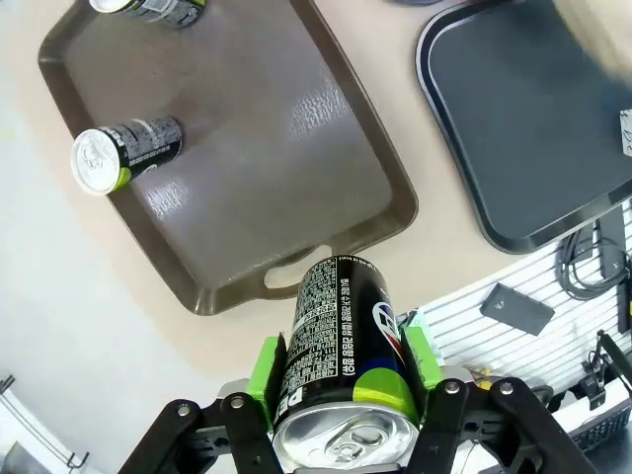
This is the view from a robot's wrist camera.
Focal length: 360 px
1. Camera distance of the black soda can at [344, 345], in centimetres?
11.4 centimetres, roughly.
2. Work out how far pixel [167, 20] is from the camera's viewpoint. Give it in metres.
It's 0.239 metres away.
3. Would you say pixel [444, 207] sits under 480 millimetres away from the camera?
Yes
